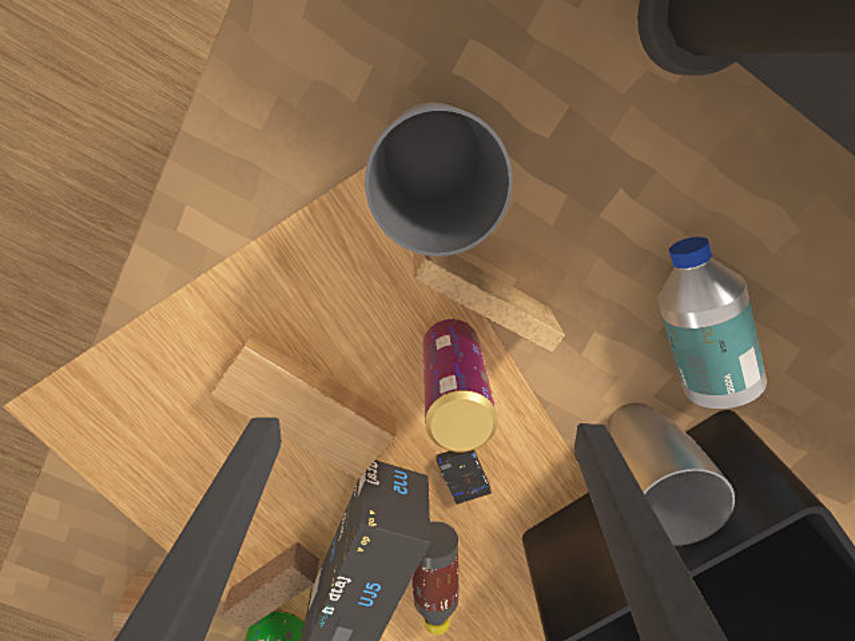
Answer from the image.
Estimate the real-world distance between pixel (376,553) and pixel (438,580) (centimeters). 11.1
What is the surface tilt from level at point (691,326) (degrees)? 42
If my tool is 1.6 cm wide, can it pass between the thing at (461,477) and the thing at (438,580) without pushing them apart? Yes
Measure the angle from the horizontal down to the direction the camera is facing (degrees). 66
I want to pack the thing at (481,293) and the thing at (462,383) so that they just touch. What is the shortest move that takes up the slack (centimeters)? 3.1
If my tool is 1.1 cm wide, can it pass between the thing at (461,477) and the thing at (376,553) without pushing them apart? Yes
